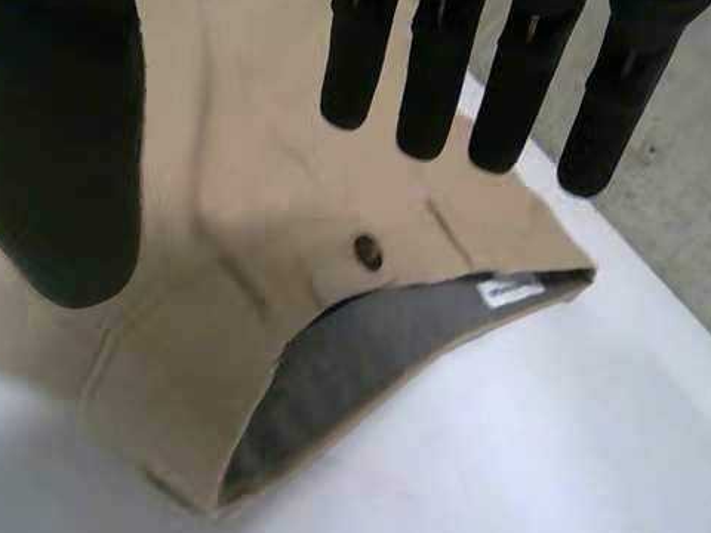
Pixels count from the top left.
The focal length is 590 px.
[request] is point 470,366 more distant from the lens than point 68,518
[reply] yep
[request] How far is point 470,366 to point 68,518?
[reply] 19.6 centimetres
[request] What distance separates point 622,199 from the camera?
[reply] 59.9 centimetres
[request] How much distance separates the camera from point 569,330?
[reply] 38.5 centimetres
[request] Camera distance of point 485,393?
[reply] 28.8 centimetres
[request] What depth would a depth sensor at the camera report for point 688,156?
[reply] 55.6 centimetres
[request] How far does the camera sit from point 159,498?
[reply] 16.8 centimetres
